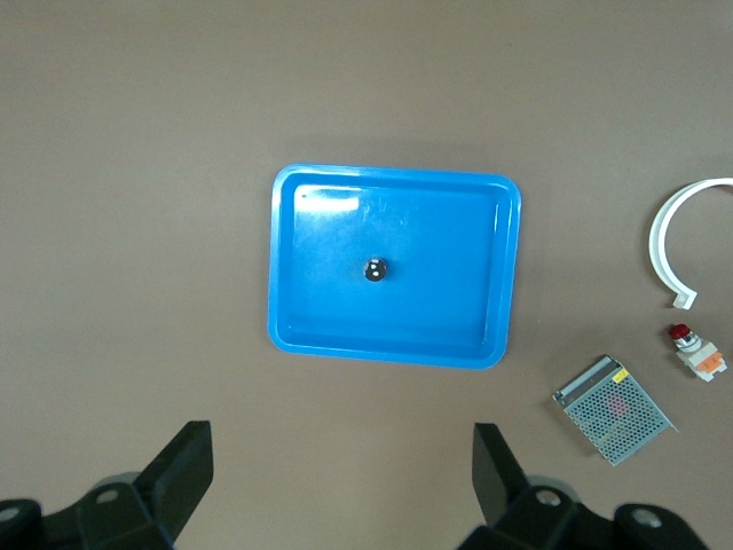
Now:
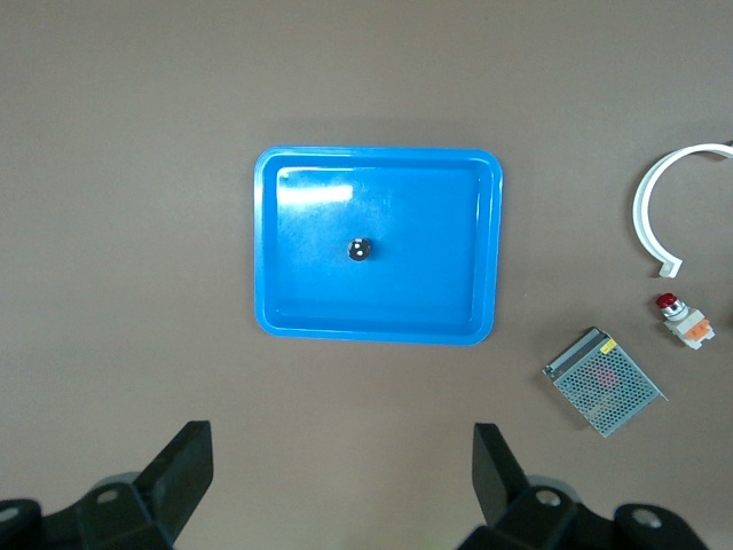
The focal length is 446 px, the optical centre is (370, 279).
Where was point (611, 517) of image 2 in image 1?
on the gripper
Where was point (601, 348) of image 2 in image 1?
[613, 377]
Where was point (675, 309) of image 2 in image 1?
[688, 341]
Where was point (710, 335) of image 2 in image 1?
[722, 367]
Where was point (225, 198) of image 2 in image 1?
[241, 213]
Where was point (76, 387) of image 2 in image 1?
[83, 395]
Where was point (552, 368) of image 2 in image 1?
[563, 394]
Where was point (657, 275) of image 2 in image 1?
[671, 306]
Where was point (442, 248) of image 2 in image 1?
[457, 270]
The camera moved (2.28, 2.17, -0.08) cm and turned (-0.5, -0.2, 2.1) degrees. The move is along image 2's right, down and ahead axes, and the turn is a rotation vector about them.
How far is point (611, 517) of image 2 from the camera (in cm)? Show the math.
In image 1: it moves with the camera, so can't triangulate
Depth ≈ 64.4 cm
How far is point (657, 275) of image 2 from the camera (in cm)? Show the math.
In image 1: (671, 306)
Lens distortion: small
Corrected for the turn = (671, 306) rotated by (0.5, 0.2, -2.1) degrees = (674, 291)
Disparity in x = 674 − 657 = 17 px
Pixels from centre = 674 − 370 = 304 px
Depth = (focal length × move right − pixels from centre × move ahead) ÷ disparity = (446 × 2.28 − 304 × (-0.08)) ÷ 17 = (1016.88 − (-24.32)) ÷ 17 = 1041.2 ÷ 17 = 61.2 cm
